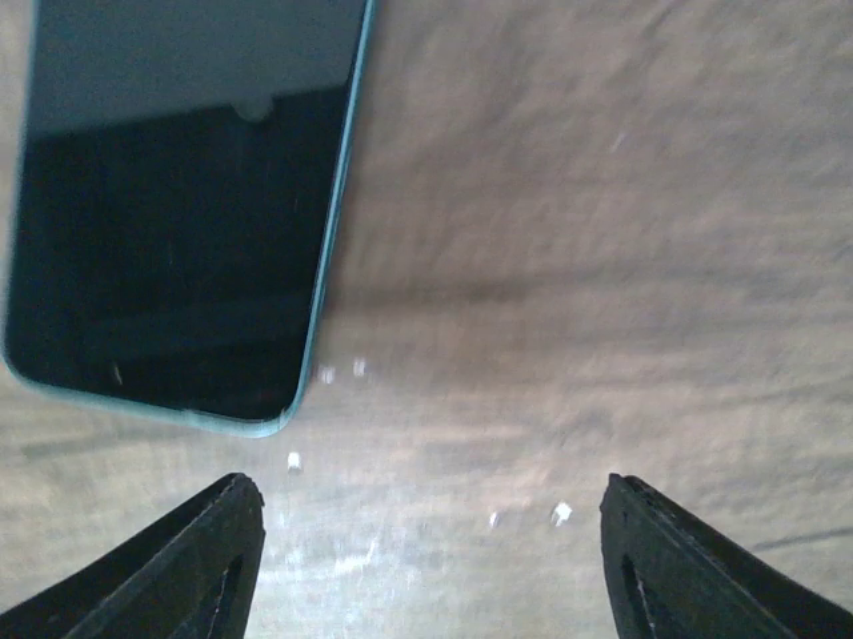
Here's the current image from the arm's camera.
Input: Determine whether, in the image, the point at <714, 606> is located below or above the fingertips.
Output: Below
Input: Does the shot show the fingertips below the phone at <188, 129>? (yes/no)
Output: Yes
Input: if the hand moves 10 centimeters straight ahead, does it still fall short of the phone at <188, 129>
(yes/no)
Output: No
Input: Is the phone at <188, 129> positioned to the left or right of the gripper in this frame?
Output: Left
